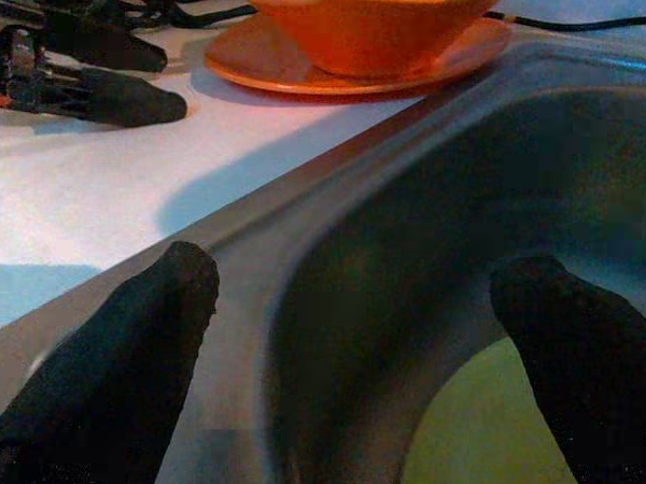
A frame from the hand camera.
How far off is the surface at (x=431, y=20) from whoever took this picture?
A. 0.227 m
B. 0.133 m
A

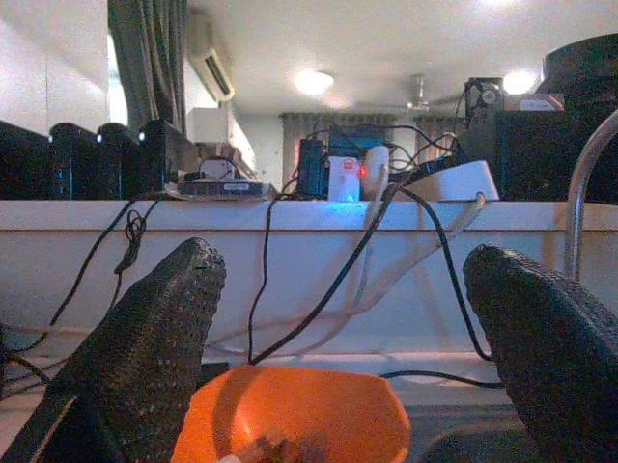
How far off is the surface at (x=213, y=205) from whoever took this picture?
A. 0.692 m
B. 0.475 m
B

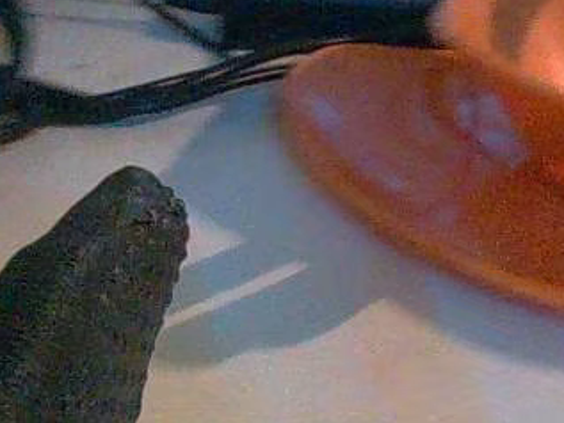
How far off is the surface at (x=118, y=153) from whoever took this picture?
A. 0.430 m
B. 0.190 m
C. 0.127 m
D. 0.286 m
D

